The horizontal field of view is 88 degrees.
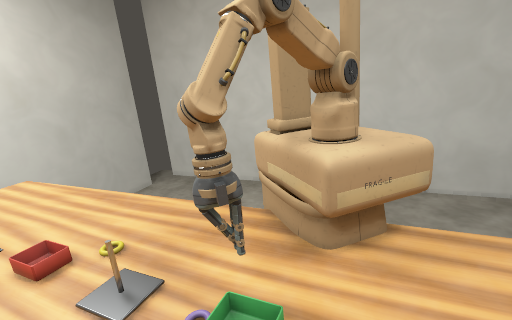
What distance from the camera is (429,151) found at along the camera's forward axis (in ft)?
1.91

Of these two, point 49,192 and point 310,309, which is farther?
point 49,192

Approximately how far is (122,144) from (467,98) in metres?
3.58

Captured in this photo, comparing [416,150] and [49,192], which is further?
[49,192]

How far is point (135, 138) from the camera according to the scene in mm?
3420

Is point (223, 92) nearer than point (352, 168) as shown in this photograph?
Yes

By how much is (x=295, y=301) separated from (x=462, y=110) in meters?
2.63

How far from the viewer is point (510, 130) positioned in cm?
223.0

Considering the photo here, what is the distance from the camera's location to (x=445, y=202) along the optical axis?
2.40m

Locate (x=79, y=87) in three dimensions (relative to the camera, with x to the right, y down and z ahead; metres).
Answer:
(-1.831, -0.752, 2.777)

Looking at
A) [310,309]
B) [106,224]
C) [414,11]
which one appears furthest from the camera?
[414,11]

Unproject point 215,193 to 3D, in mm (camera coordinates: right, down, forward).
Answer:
(-59, 49, 391)

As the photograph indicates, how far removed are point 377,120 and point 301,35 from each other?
2.44 metres

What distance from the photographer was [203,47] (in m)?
3.21

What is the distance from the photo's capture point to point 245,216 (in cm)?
78.4

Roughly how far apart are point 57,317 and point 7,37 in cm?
278.8

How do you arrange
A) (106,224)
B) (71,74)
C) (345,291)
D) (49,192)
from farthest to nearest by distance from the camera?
(71,74), (49,192), (106,224), (345,291)

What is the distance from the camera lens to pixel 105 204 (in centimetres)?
98.0

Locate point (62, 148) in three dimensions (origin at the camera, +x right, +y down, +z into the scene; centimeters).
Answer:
(-191.3, -11.4, 264.7)

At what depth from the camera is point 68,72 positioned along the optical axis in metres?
2.68

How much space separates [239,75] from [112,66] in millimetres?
1475

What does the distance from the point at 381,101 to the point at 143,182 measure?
2999 mm

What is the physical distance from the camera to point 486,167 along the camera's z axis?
2370mm
